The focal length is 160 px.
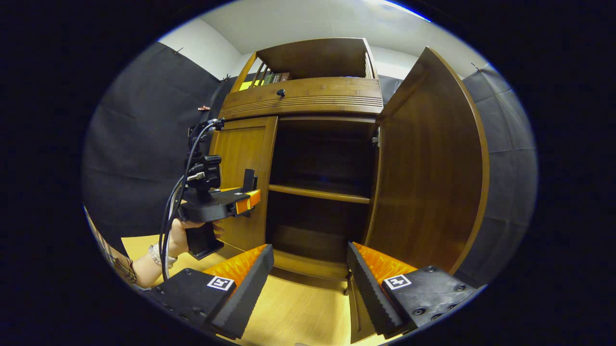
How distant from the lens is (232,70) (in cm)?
104.0

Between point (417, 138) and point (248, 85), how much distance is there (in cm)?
125.2

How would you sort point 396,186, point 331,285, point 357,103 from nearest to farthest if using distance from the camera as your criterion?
point 396,186 < point 357,103 < point 331,285

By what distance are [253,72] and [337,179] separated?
4.421 ft

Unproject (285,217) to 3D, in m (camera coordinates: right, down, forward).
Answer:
(-0.111, 0.225, 0.712)

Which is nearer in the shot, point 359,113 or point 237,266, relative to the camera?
point 237,266

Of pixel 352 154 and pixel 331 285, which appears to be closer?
pixel 331 285

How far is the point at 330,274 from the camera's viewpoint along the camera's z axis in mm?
378

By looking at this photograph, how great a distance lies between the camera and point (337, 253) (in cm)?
50.9

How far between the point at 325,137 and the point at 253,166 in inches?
13.03

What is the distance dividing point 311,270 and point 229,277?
1.359ft

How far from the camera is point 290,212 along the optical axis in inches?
27.91

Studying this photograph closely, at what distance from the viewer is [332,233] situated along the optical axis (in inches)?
26.12

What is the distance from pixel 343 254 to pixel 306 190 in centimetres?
33.9

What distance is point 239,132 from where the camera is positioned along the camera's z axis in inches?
17.02

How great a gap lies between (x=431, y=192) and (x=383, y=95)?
1.032 m

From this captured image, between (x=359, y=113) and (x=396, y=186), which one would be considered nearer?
(x=396, y=186)

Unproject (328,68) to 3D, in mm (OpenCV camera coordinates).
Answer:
(118, -718, 685)

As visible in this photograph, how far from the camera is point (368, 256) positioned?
0.357 feet

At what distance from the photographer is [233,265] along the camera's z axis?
9.1 centimetres

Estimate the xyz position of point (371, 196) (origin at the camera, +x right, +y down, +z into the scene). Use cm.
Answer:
(14.5, 5.2, 33.1)

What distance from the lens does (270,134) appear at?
0.404 metres

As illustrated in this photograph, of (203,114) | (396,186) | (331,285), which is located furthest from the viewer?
(203,114)
